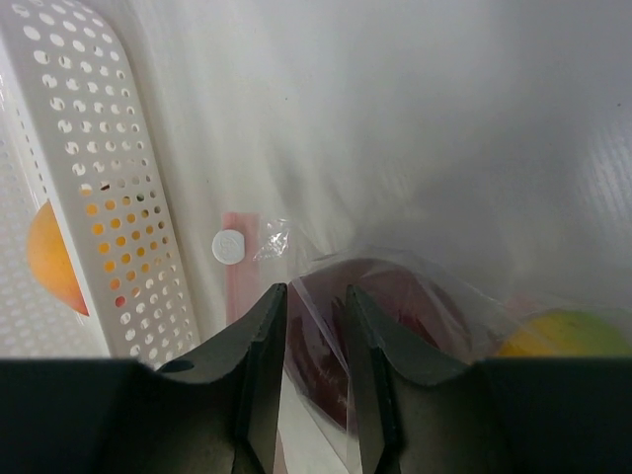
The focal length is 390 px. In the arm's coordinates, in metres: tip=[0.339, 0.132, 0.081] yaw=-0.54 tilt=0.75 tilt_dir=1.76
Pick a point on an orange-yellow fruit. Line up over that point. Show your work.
Orange-yellow fruit: at (46, 254)
Spot straight below the gripper: (386, 240)
Offset right in the picture: about -0.181 m
Offset up in the picture: about -0.014 m
Picture right, in the arm's axes = (cos(yaw), sin(yaw)) = (cos(-0.54), sin(-0.54)) = (0.858, -0.514)
Picture up, in the arm's axes = (-sin(yaw), cos(yaw)) = (0.514, 0.858)
Move = offset right * picture right + offset up * picture up = -0.181 * (0.858, -0.514) + (-0.014) * (0.514, 0.858) = (-0.162, 0.081) m
Target = tip + move = (0.339, 0.132) + (-0.162, 0.081) = (0.177, 0.213) m
Length of the move = sqrt((-0.162)^2 + 0.081^2) = 0.181 m
Lined up to begin with (within 0.02 m)? 0.181 >= 0.02, so no
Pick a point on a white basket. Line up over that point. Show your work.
White basket: at (75, 145)
Spot straight below the gripper: (386, 240)
Offset right in the picture: about -0.152 m
Offset up in the picture: about 0.049 m
Picture right, in the arm's axes = (cos(yaw), sin(yaw)) = (cos(-0.54), sin(-0.54)) = (0.858, -0.514)
Picture up, in the arm's axes = (-sin(yaw), cos(yaw)) = (0.514, 0.858)
Move = offset right * picture right + offset up * picture up = -0.152 * (0.858, -0.514) + 0.049 * (0.514, 0.858) = (-0.105, 0.120) m
Target = tip + move = (0.339, 0.132) + (-0.105, 0.120) = (0.234, 0.252) m
Length of the move = sqrt((-0.105)^2 + 0.120^2) = 0.159 m
Lined up to begin with (within 0.02 m)? 0.159 >= 0.02, so no
